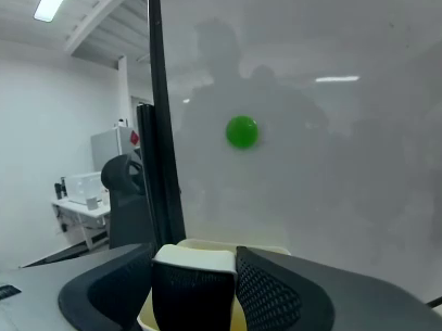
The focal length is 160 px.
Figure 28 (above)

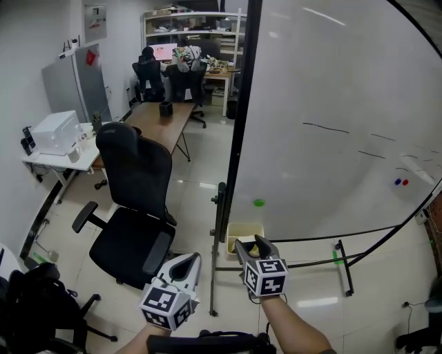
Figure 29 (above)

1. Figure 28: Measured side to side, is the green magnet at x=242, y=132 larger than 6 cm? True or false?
false
